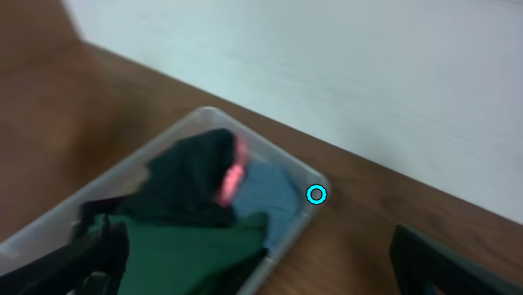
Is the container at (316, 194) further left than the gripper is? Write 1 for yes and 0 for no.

0

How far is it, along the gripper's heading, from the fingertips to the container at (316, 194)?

0.263 m

